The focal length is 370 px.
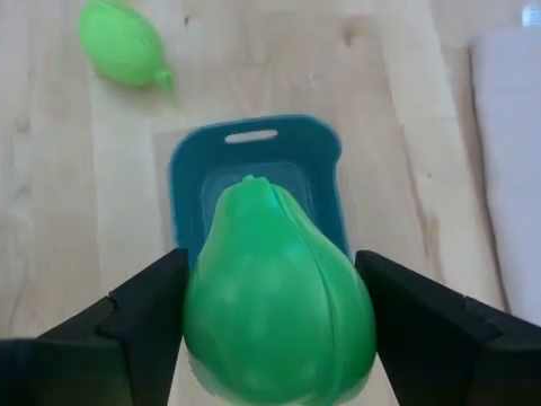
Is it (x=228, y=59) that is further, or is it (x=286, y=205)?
(x=228, y=59)

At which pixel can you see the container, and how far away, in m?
[259,169], 0.261 m

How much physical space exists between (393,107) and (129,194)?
0.207 meters

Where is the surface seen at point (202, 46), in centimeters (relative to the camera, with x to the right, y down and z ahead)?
(-5.3, -12.1, 28.0)

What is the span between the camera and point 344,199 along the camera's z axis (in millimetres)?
268

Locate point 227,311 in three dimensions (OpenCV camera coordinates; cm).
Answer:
(-0.9, 2.3, 7.6)

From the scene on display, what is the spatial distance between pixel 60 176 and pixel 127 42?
107 mm

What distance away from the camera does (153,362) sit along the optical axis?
0.232 ft

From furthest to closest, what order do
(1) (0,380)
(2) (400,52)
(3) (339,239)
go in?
(2) (400,52) → (3) (339,239) → (1) (0,380)

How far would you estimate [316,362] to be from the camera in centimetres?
7.4

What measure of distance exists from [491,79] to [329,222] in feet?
0.545

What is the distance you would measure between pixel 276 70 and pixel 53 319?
0.241 metres

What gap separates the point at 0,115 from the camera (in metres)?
0.259

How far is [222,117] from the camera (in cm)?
27.1

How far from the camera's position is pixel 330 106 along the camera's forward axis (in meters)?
0.279

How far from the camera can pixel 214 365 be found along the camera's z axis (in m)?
0.076

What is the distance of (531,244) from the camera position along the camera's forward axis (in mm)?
256
